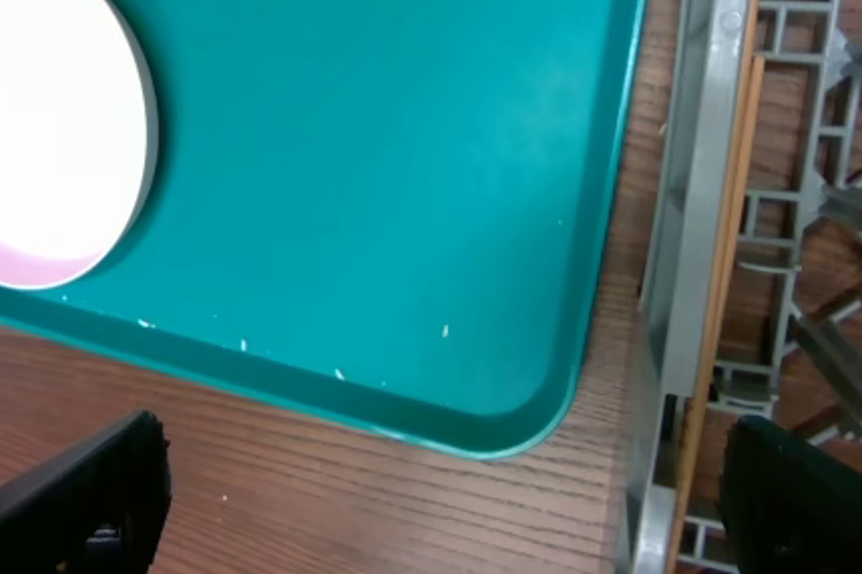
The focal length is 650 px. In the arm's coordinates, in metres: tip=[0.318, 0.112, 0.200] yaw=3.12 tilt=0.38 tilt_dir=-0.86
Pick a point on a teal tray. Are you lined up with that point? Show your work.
Teal tray: pixel (378, 1)
Where the gripper would land: (564, 224)
Gap right in the picture ≈ -0.087 m
Gap up in the picture ≈ 0.100 m
Picture right, in the arm's axes = (cos(yaw), sin(yaw)) = (cos(3.12), sin(3.12)) = (-1.000, 0.022)
Picture up, in the arm's axes = (-sin(yaw), cos(yaw)) = (-0.022, -1.000)
Move = gap right × picture right + gap up × picture up = -0.087 × (-1.000, 0.022) + 0.100 × (-0.022, -1.000) = (0.085, -0.102) m
New position = tip + move = (0.318, 0.112) + (0.085, -0.102) = (0.403, 0.010) m
Distance to move = √(0.085² + (-0.102)²) = 0.133 m
Lined up (within 0.02 m)? 0.133 ≥ 0.02, so no
